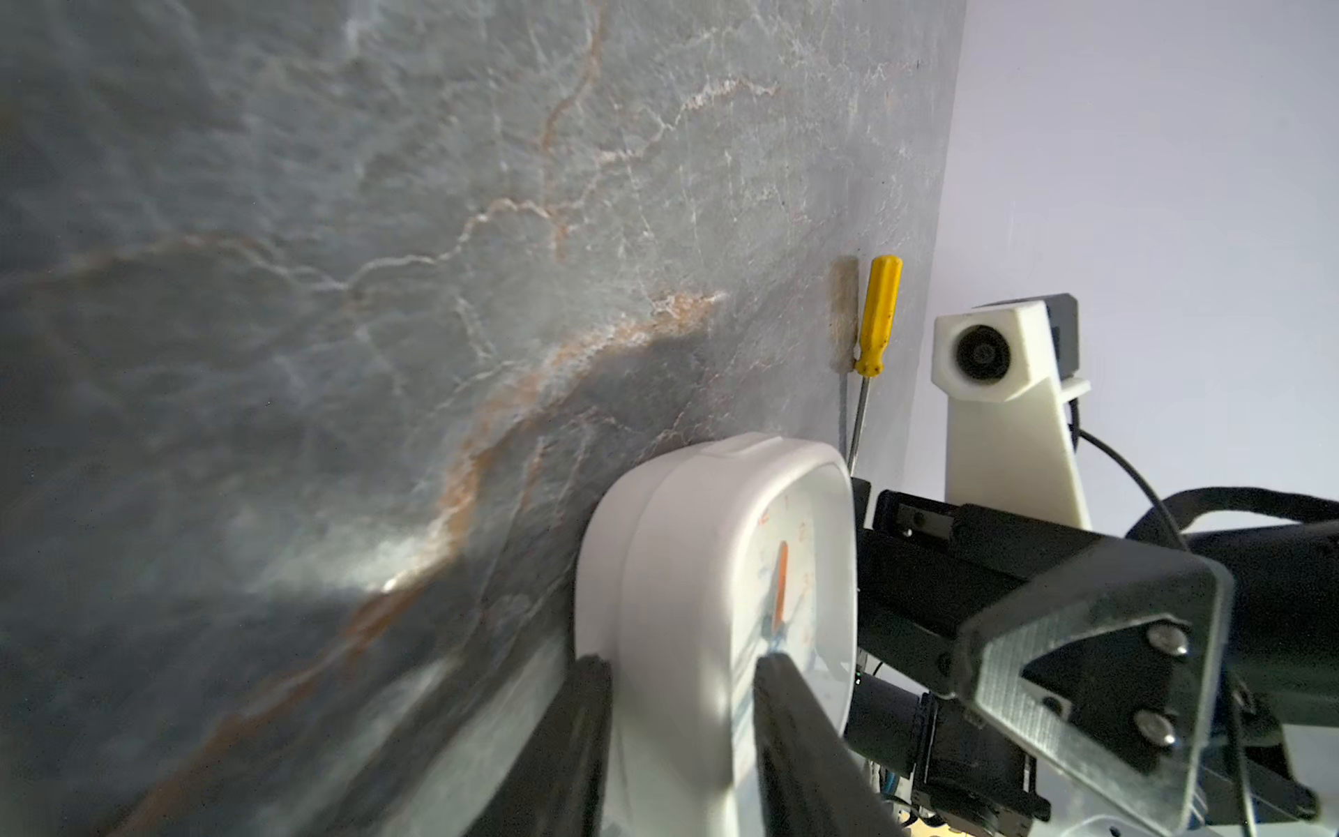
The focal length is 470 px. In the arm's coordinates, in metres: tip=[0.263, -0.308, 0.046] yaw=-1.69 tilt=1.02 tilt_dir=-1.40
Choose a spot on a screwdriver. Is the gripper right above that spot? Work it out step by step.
Screwdriver: at (886, 271)
Spot straight below the gripper: (675, 679)
Gap right in the picture ≈ 0.232 m
Gap up in the picture ≈ 0.084 m
Picture right, in the arm's axes = (cos(yaw), sin(yaw)) = (cos(-1.69), sin(-1.69)) = (-0.119, -0.993)
Picture up, in the arm's axes = (-sin(yaw), cos(yaw)) = (0.993, -0.119)
Move = gap right × picture right + gap up × picture up = 0.232 × (-0.119, -0.993) + 0.084 × (0.993, -0.119) = (0.056, -0.240) m
New position = tip + move = (0.263, -0.308) + (0.056, -0.240) = (0.319, -0.548) m
Length of the move = √(0.056² + (-0.240)²) = 0.246 m
Lined up (within 0.02 m)? 0.246 ≥ 0.02, so no
